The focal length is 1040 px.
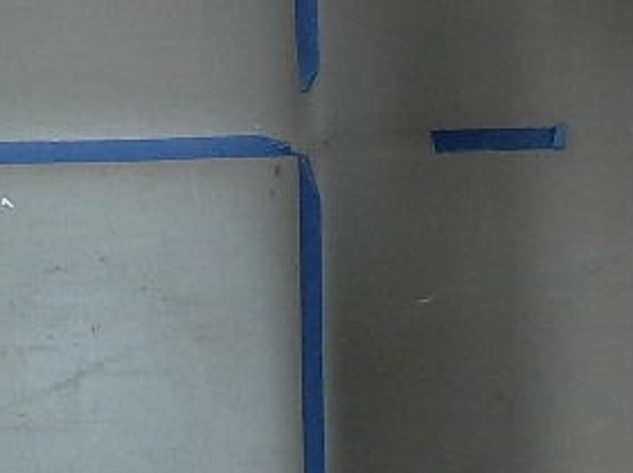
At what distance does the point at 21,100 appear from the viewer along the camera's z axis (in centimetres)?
46.6

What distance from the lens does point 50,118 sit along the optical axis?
46.8 cm

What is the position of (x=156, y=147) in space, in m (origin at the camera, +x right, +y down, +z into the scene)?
(-0.073, -0.041, 0.472)

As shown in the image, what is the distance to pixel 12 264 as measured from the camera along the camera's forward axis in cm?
47.7

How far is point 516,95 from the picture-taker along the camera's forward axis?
0.47m

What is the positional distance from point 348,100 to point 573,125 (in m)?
0.10

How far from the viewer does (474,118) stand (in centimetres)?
47.5

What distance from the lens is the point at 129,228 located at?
0.48m

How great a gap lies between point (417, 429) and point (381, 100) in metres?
0.15

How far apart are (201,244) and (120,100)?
7.5 centimetres

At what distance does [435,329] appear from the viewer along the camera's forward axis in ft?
1.61

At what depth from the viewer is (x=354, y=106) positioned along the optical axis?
0.47 m

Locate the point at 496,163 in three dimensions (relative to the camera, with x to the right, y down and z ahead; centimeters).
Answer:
(8.2, -3.4, 47.9)

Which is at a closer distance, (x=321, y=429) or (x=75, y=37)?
(x=75, y=37)

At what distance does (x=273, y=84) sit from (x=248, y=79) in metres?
0.01

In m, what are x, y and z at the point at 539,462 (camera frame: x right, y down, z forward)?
(0.104, 0.106, 0.501)

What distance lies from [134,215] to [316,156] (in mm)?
88

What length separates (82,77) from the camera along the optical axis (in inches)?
18.34

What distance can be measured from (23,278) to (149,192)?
7.1 centimetres
